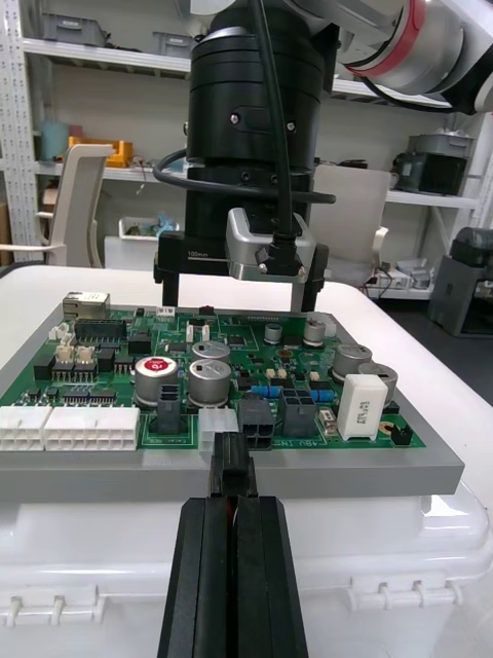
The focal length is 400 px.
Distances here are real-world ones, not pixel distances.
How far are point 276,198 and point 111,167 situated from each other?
2452mm

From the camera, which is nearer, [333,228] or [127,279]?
[127,279]

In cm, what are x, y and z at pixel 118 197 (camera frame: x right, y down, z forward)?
(-82.3, -85.8, 265.9)

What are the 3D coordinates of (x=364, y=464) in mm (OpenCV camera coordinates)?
(46, 52, 152)

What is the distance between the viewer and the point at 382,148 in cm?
285.6

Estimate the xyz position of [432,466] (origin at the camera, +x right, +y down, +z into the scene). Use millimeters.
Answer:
(73, 53, 154)

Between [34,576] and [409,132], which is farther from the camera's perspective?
[409,132]

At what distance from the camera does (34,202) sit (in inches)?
91.61

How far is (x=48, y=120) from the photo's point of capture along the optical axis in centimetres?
252.4

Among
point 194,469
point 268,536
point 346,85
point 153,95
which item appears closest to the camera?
point 268,536

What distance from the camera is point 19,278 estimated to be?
2.507 feet

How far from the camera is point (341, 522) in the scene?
0.16 metres

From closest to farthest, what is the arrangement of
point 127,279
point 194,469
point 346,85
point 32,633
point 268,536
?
point 268,536
point 194,469
point 32,633
point 127,279
point 346,85

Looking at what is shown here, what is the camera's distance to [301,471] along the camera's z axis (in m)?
0.15

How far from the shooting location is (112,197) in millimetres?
2655

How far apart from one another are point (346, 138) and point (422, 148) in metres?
0.52

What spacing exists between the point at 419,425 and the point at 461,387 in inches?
16.13

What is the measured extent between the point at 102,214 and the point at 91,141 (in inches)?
17.71

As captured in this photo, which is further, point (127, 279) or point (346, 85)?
point (346, 85)

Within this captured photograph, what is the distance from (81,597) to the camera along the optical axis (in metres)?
0.16

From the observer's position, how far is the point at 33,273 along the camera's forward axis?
797 mm

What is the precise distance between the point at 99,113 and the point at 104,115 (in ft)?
0.11

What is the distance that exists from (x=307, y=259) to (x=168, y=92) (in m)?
2.84
